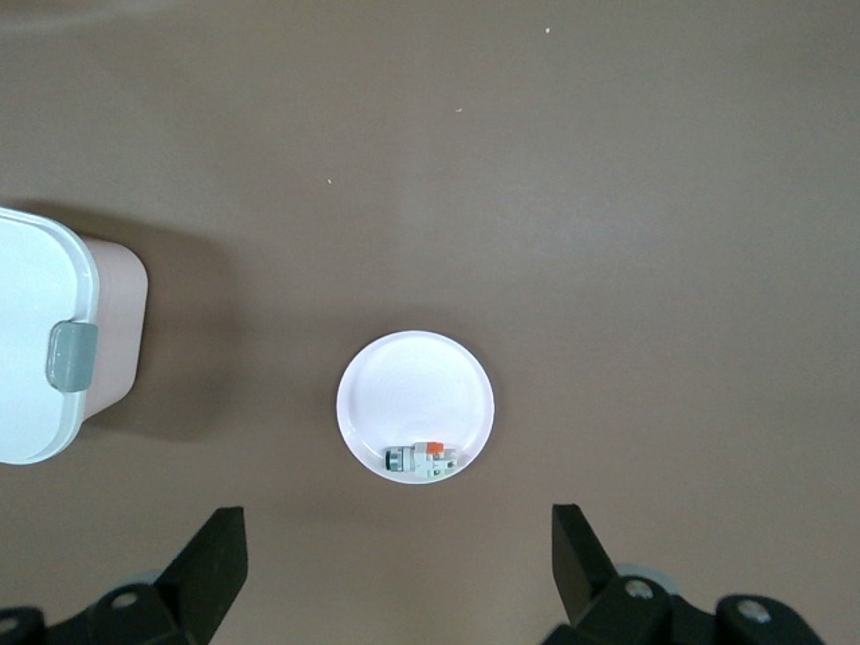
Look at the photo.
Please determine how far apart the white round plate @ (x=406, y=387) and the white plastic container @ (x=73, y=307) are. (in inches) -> 13.5 inches
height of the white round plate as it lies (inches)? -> 0.6 inches
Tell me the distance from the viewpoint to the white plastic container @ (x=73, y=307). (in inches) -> 18.5 inches
